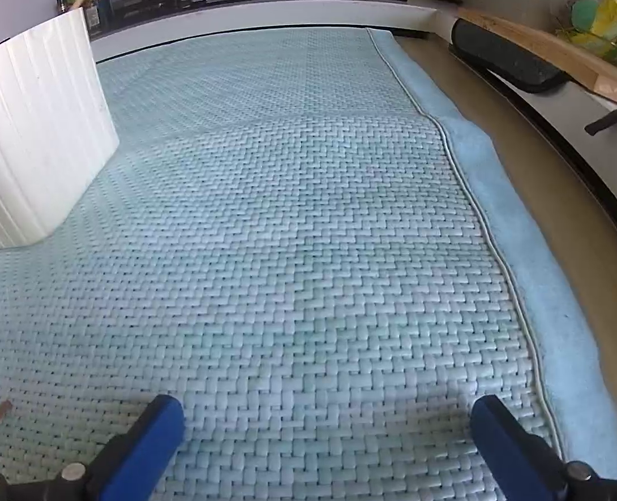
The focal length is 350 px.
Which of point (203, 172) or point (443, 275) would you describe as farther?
point (203, 172)

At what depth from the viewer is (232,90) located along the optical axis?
0.313 meters

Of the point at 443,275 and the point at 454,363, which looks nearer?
the point at 454,363

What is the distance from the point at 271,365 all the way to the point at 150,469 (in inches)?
2.27

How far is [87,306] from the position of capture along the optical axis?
0.139 m

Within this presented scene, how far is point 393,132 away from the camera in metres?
0.226

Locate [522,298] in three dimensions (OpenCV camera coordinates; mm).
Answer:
(96, 19, 134)

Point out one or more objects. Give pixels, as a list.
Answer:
- holder [20,142]

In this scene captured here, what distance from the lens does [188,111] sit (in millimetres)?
284

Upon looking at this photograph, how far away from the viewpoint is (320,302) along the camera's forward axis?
0.137m

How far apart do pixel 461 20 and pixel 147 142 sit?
426 mm

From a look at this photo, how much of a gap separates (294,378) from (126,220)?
133 millimetres

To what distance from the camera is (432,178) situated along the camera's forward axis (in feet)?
0.643

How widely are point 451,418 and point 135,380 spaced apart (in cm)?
11.7

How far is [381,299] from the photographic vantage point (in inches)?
5.40

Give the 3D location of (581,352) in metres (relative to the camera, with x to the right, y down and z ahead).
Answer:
(0.119, 0.041, 0.113)

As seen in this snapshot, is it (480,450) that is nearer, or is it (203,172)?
(480,450)

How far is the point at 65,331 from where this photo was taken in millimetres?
130
